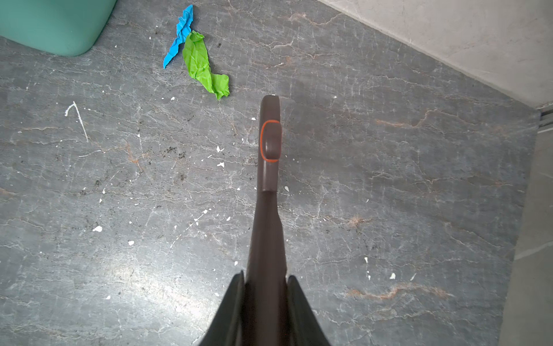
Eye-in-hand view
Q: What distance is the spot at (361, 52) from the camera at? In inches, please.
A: Roughly 14.2 inches
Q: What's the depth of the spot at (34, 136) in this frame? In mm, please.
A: Roughly 299 millimeters
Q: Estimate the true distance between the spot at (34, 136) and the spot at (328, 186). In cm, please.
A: Roughly 46.8 centimeters
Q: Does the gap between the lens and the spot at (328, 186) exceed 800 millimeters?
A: No
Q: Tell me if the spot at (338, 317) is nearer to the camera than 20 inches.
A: Yes
